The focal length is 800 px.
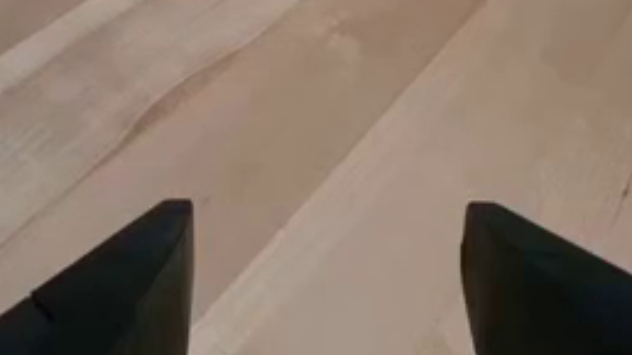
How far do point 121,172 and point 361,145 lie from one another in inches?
2.82

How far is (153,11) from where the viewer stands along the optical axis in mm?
243

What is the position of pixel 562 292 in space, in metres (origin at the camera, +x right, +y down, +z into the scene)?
(0.024, 0.011, 0.081)

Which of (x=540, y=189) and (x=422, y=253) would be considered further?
(x=540, y=189)

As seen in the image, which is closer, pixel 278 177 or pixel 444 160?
pixel 278 177

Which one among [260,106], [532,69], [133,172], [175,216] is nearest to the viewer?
[175,216]

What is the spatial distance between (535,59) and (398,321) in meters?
0.124

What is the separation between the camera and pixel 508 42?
0.934 ft

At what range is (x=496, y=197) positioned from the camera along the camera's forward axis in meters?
0.239

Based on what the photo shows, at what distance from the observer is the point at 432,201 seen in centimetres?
23.2

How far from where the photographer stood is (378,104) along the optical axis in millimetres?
248

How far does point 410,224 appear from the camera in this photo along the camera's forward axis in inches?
8.84

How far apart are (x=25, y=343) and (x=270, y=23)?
0.200 meters

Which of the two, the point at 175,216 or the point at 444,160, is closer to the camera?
the point at 175,216

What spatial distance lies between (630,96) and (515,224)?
20.8 cm

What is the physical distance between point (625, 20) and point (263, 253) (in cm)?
19.1

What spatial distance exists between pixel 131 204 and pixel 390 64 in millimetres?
102

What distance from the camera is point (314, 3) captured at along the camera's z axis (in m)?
0.267

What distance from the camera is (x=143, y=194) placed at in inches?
8.05

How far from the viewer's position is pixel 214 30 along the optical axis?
24.6cm

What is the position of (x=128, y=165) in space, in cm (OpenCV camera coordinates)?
(-5.0, -0.3, 20.8)

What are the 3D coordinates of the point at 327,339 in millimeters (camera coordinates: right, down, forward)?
(2, 39, 197)

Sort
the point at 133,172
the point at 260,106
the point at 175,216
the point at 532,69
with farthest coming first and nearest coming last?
1. the point at 532,69
2. the point at 260,106
3. the point at 133,172
4. the point at 175,216
